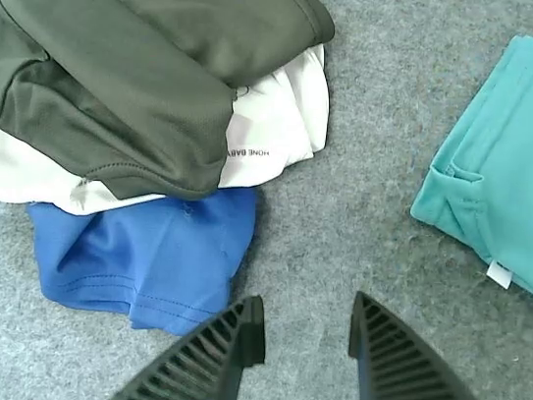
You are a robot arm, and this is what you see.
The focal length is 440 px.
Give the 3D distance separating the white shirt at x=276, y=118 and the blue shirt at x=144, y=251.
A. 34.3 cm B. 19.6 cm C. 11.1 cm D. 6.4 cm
C. 11.1 cm
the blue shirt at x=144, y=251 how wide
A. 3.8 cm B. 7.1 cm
B. 7.1 cm
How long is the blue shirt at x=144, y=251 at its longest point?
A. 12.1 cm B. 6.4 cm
A. 12.1 cm
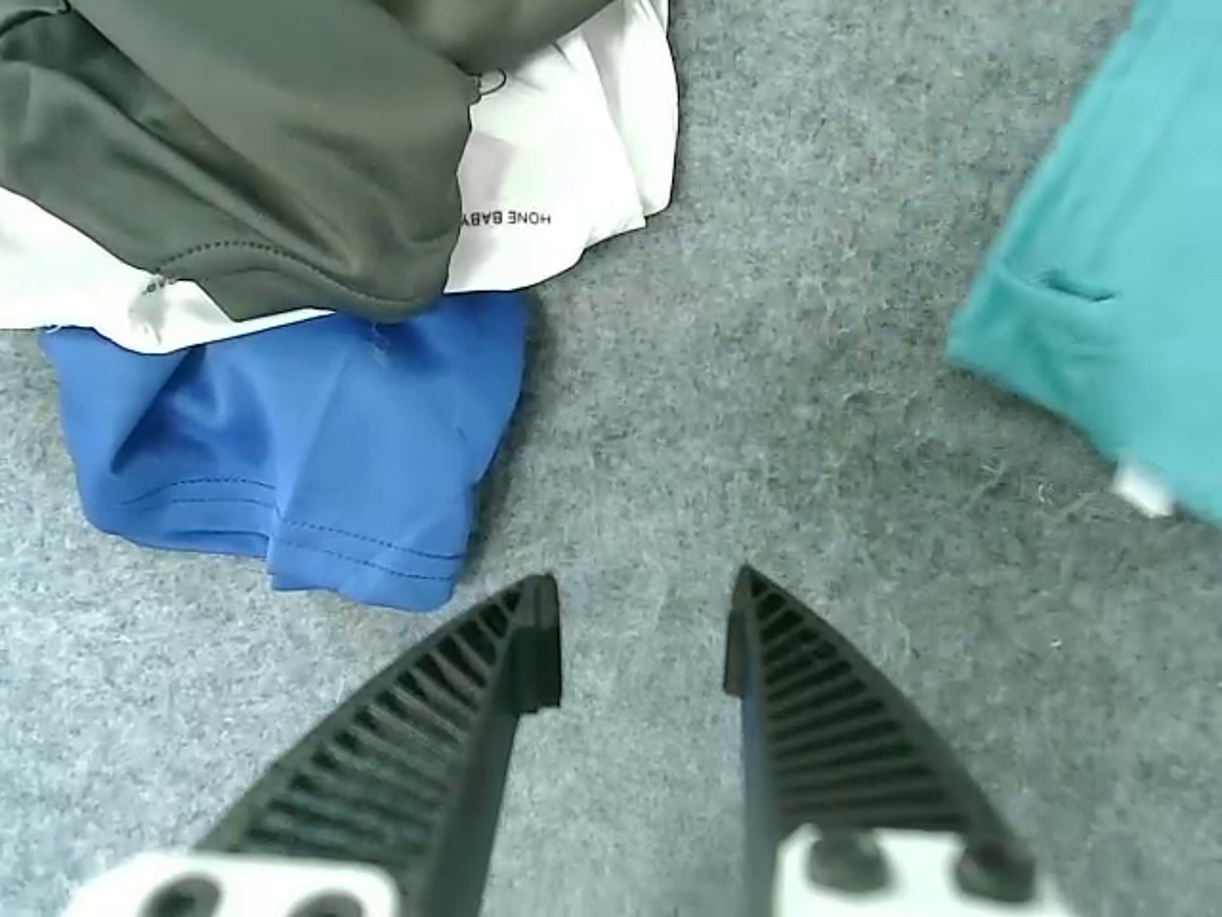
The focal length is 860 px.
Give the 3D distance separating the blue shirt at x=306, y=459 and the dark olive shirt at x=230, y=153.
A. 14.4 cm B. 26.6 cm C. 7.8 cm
C. 7.8 cm
